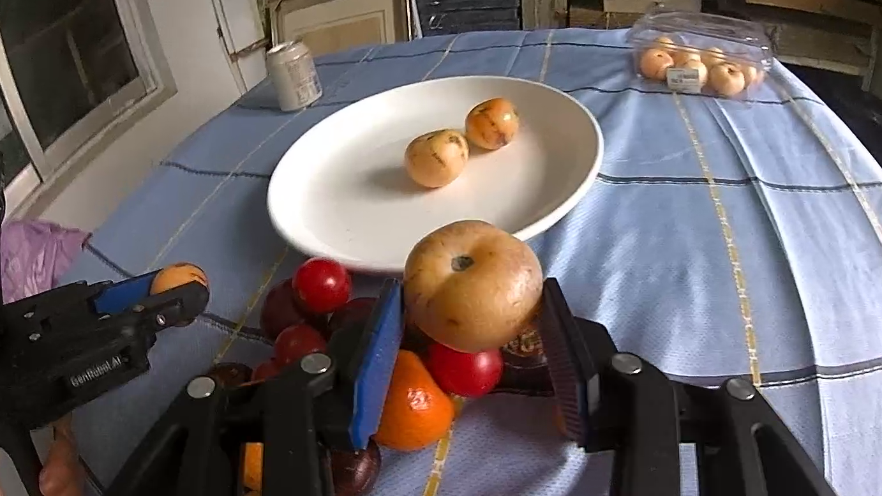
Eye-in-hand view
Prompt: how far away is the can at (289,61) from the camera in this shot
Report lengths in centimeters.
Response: It's roughly 45.5 centimeters from the lens.

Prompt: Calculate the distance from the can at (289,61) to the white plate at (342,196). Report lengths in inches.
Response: My estimate is 10.6 inches.

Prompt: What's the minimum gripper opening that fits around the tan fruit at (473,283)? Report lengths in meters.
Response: 0.041 meters, roughly.

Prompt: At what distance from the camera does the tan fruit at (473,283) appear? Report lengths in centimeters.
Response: Looks like 10.6 centimeters.

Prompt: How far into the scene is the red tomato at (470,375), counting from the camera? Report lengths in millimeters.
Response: About 147 millimeters from the camera.

